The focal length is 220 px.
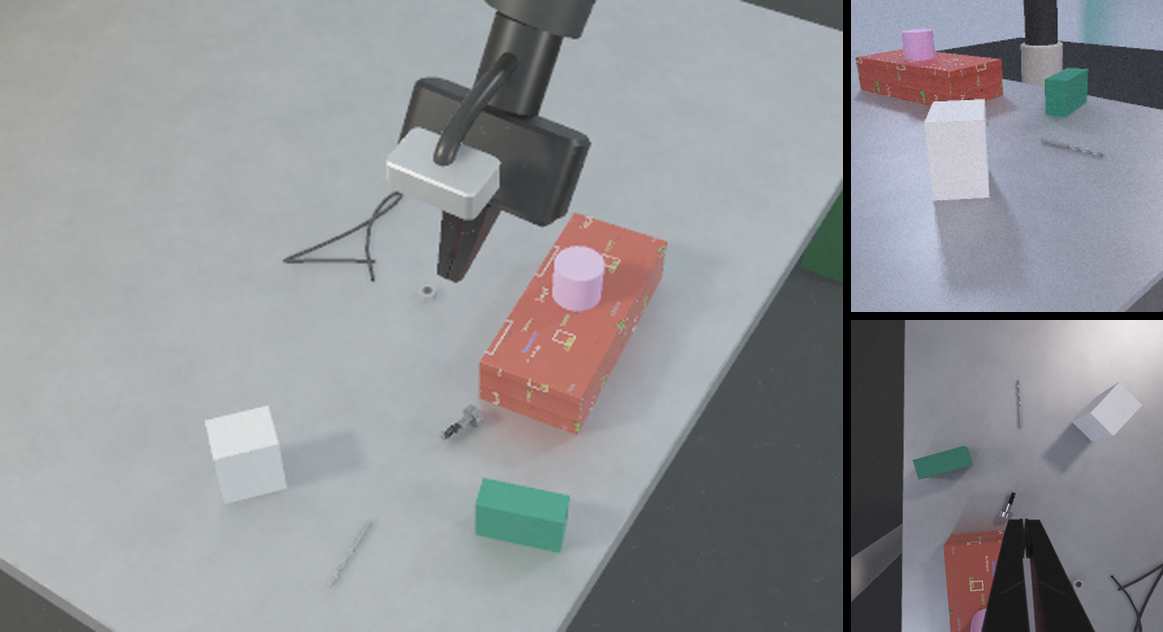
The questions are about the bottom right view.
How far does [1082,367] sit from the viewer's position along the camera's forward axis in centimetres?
33.7

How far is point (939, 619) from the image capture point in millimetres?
345

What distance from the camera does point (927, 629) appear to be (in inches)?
13.59

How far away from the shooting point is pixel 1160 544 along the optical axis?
0.36 metres

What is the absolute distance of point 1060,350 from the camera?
33.3cm

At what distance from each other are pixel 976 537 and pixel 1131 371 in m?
0.34

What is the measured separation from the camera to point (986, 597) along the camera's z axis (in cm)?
29.6

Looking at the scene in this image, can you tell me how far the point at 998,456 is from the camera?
0.34 meters

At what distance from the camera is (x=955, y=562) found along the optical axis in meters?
0.29

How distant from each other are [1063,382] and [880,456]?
0.94 meters

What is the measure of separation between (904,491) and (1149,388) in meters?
0.41

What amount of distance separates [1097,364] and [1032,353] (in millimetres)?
100

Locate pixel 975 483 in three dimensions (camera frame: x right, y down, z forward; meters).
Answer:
(-0.049, 0.012, 0.336)

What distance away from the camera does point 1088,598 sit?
0.36 metres

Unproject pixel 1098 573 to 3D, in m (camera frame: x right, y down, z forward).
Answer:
(0.147, 0.158, 0.358)

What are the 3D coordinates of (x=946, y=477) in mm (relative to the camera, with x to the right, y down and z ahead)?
(-93, 2, 333)
